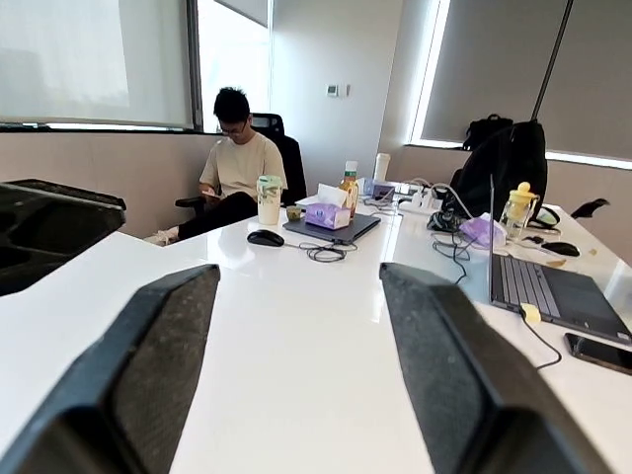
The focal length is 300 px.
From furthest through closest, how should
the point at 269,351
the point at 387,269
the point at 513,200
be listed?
the point at 513,200, the point at 269,351, the point at 387,269

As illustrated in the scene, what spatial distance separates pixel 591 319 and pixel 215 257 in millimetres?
744

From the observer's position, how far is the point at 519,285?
64.1 centimetres

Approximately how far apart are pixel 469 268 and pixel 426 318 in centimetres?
73.7

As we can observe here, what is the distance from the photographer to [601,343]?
48.1 cm

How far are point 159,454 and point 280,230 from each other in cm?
79.1

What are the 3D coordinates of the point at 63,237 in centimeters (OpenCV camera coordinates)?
(-10.0, -0.7, 12.1)

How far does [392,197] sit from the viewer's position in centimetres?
130.4

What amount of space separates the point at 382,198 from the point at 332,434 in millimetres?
1070

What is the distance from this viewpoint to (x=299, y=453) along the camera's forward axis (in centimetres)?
29.3

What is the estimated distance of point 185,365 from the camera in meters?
0.08

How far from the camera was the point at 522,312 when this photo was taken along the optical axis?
54.4cm

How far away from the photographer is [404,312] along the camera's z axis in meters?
0.08

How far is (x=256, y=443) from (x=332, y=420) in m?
0.08

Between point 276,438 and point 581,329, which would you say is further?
point 581,329

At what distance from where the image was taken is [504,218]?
960 mm

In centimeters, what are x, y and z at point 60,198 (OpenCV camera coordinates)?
(-9.9, -2.2, 11.8)

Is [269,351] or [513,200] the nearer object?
[269,351]

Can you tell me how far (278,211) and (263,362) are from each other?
553 mm

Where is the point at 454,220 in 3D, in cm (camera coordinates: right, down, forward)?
(45.4, -10.5, 94.8)

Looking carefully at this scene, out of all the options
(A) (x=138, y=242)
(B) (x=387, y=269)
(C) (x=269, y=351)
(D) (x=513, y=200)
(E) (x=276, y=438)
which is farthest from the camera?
(D) (x=513, y=200)

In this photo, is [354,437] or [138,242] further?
[138,242]

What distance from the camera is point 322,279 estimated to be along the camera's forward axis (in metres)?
0.61
